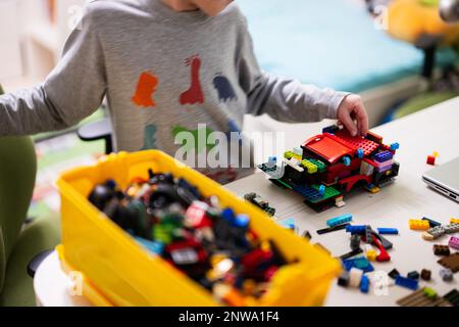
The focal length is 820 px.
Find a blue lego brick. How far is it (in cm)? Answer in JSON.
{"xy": [358, 264], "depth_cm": 103.1}
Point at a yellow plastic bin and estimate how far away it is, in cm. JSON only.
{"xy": [149, 271], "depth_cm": 83.5}
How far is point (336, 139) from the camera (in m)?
1.197
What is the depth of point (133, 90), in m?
1.261
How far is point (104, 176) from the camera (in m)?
0.954
